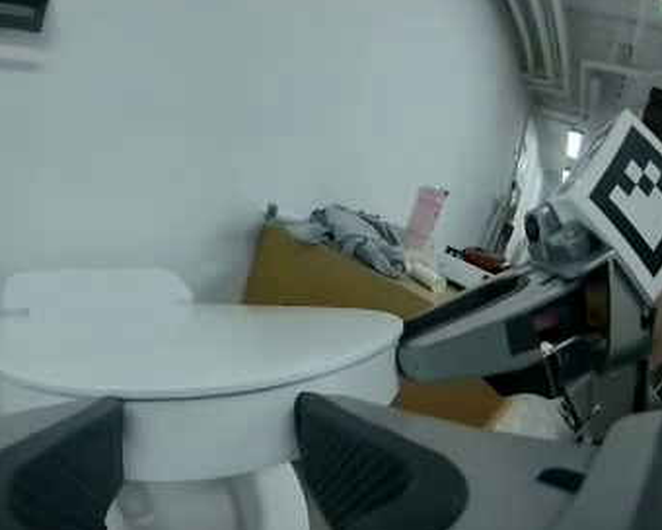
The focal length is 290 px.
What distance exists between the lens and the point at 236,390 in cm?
8.9

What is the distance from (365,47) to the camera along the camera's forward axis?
103.0 centimetres

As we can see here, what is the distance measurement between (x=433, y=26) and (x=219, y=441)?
1.873m

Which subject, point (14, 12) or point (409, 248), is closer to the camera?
point (14, 12)

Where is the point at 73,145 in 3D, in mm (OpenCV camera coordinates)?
(-552, -281, 451)

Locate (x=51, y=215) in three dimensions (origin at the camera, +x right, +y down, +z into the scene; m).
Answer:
(-0.632, -0.119, 0.465)

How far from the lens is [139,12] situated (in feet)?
1.449

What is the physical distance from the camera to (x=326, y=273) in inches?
31.82

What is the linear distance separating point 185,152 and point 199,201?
0.149 m

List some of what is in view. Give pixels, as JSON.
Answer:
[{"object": "lid", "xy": [199, 347]}]

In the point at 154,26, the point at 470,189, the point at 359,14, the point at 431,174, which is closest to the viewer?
the point at 154,26

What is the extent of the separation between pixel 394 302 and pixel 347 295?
123 millimetres

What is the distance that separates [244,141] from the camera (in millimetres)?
800

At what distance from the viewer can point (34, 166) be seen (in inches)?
15.64

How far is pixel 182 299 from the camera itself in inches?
22.71

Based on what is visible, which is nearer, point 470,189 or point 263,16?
point 263,16

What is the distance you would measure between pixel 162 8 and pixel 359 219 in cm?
74.1

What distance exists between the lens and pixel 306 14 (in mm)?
783
